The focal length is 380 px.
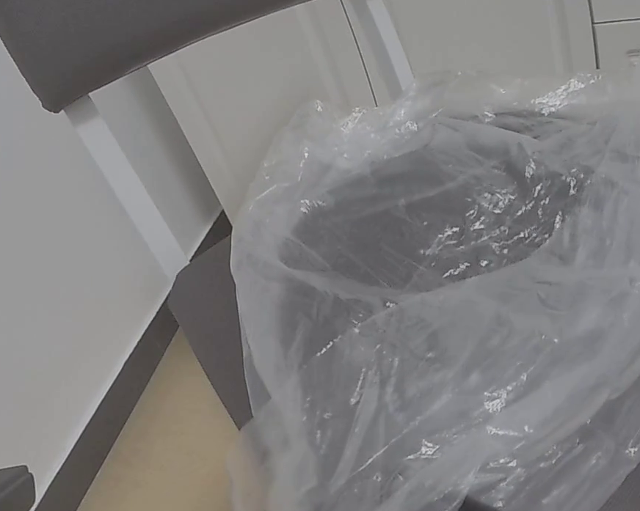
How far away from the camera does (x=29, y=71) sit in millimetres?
211

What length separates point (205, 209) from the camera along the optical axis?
1171 millimetres

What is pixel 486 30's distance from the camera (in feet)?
1.916

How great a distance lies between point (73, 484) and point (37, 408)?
185 mm

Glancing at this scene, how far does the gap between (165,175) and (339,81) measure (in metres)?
0.575

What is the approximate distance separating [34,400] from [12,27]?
2.102ft

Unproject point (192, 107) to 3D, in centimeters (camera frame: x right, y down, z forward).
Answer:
(-24.7, -31.2, 73.2)

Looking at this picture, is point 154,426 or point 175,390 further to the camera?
point 175,390

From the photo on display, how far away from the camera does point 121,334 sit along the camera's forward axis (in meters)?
0.771

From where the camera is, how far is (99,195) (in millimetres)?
758

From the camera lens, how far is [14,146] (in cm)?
56.4

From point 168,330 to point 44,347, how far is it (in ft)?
1.161

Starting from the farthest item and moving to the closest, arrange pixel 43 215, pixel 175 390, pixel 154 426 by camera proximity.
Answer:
pixel 175 390, pixel 154 426, pixel 43 215

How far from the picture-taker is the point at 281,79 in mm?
684

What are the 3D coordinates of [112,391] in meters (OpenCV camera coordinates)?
(-0.440, 0.301, 0.708)

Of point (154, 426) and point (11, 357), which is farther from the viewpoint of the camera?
point (154, 426)

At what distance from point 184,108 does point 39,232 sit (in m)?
0.395

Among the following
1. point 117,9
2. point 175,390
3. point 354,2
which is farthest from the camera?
point 175,390

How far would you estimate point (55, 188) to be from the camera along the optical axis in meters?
0.653

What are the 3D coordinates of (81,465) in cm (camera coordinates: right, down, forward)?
(-45.9, 43.0, 59.0)

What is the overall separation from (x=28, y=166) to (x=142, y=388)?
568mm

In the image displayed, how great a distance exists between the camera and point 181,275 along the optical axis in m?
0.312

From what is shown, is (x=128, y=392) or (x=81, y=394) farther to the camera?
(x=128, y=392)
